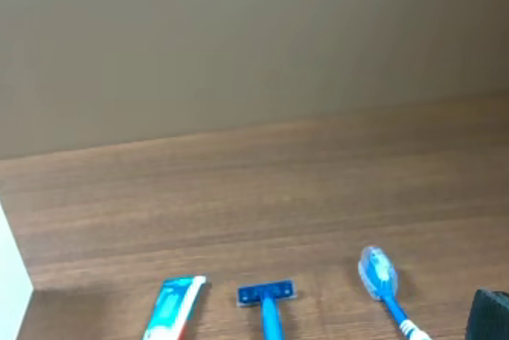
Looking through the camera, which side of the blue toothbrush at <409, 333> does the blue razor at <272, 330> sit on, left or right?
left
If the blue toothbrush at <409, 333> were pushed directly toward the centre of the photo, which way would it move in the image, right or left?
left
